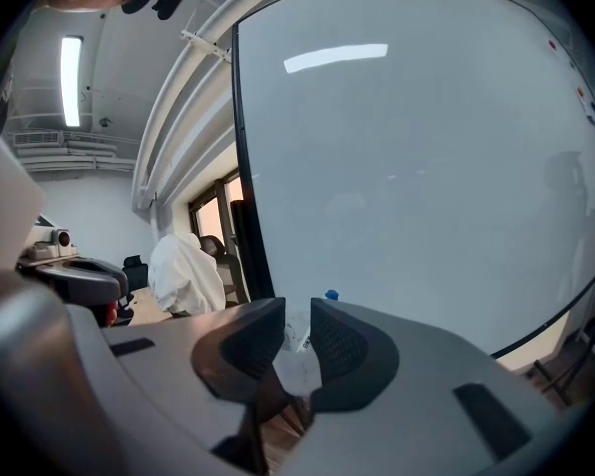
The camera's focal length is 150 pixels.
[request] Which is more close to camera, the spot at (341, 310) or the spot at (416, 294)?
[reply] spot at (341, 310)
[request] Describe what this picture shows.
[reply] A fisheye view from a gripper with grey and black jaws shows a large whiteboard in a room with ceiling pipes, windows and something draped in white cloth.
[request] From the spot at (347, 234), how far is the spot at (369, 190) (centimeters)? Roughly is fine. Digits only.
[reply] 5
[request] Please determine how far apart the spot at (410, 261) and the whiteboard near (429, 175) are. (in centimeters) Roughly is fine. Digits only.
[reply] 9
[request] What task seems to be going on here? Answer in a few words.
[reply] Possibly gripping a clear plastic item
[request] How far does the whiteboard near (429, 175) lie from the point of view of this shot (centimeters)? Roughly is fine. Digits only.
[reply] 12
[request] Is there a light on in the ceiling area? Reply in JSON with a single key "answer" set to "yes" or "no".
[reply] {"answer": "yes"}
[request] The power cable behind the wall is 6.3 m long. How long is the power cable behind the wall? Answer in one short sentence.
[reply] The power cable behind the wall is 6.3 m long.
